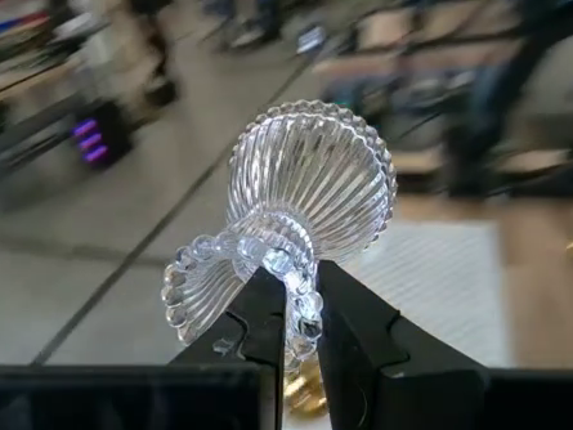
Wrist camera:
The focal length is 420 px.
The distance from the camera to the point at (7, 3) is 3.87m.
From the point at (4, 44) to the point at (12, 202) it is 1.68m.
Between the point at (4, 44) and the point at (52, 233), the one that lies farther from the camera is the point at (4, 44).
